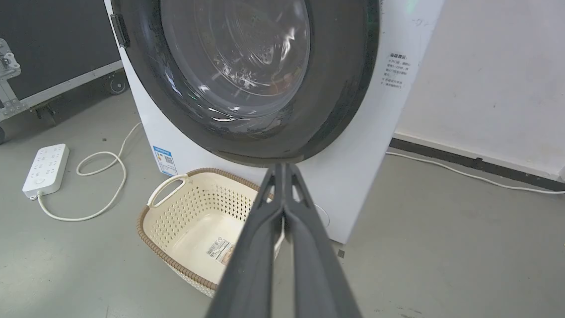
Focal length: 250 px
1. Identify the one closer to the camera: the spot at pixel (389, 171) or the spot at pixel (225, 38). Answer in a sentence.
Of the spot at pixel (389, 171) and the spot at pixel (225, 38), the camera is closer to the spot at pixel (225, 38).
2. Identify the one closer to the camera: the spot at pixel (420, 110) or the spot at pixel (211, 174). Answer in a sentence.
Of the spot at pixel (420, 110) and the spot at pixel (211, 174), the camera is closer to the spot at pixel (211, 174).
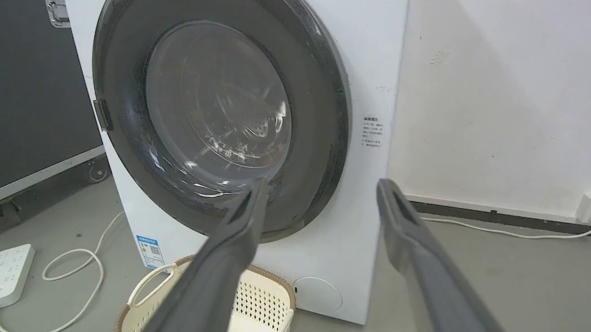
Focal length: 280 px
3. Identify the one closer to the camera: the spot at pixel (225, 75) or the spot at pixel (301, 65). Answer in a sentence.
Of the spot at pixel (225, 75) and the spot at pixel (301, 65), the camera is closer to the spot at pixel (301, 65).
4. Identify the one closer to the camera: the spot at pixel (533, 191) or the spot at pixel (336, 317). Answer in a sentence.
Of the spot at pixel (533, 191) and the spot at pixel (336, 317), the camera is closer to the spot at pixel (336, 317).
